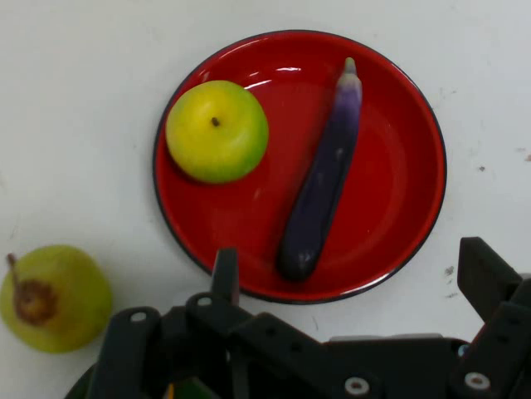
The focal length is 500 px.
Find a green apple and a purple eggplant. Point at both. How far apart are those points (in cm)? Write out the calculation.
Green apple: pixel (217, 131), depth ≈ 38.7 cm
Purple eggplant: pixel (323, 179), depth ≈ 40.0 cm
Offset across the image ≈ 9.1 cm
Depth offset = 40.0 - 38.7 = 1.3 cm
Straight-line distance = sqrt(offset across the image^2 + depth offset^2) = sqrt(9.1^2 + 1.3^2) = 9.2 cm
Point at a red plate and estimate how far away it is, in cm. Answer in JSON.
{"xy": [397, 166], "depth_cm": 44.2}
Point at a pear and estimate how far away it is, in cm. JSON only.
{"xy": [53, 295], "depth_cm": 32.6}
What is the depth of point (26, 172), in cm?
44.7
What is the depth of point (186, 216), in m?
0.418
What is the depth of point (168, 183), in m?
0.415
